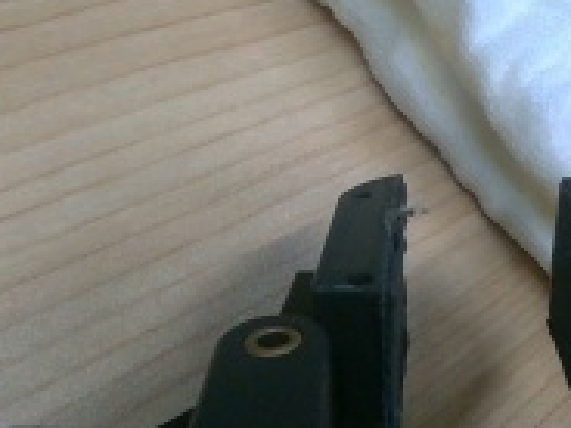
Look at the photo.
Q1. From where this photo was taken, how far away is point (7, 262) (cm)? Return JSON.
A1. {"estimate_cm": 11.1}

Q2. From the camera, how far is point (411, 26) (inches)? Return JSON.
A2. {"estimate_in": 5.3}

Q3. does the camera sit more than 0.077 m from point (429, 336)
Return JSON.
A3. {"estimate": true}

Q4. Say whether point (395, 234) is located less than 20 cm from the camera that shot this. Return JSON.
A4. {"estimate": true}

